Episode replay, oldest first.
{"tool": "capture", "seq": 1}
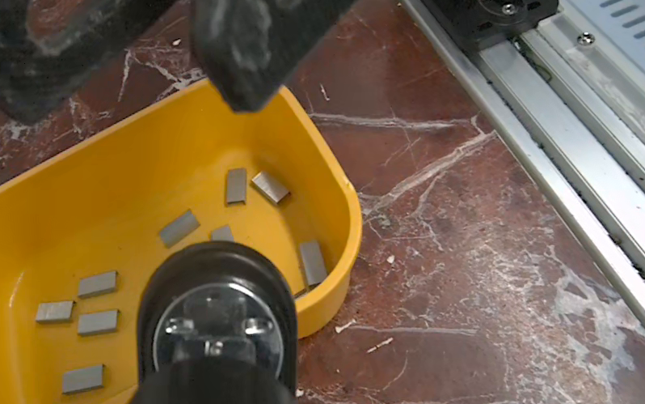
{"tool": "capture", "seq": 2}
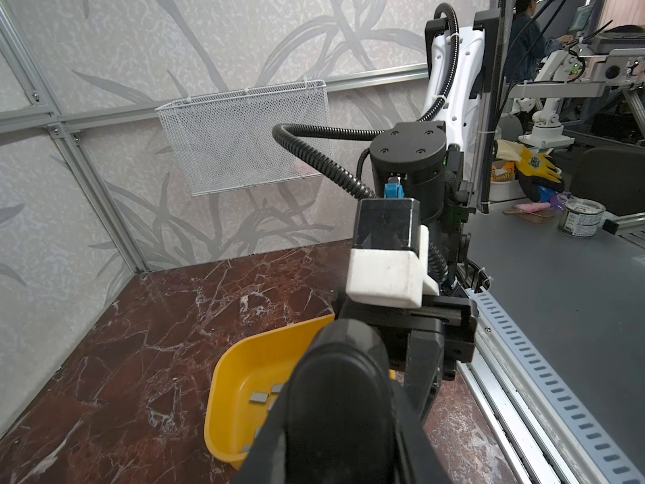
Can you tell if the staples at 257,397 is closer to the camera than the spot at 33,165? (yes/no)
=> yes
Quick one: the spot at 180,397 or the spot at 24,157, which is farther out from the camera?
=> the spot at 24,157
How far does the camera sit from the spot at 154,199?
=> 77.2 centimetres
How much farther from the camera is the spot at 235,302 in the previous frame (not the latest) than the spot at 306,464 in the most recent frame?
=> 5.2 centimetres
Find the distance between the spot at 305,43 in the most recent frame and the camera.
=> 62.4 centimetres
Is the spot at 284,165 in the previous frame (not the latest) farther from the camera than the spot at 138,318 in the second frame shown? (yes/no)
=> no
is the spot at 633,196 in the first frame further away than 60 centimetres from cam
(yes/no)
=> no
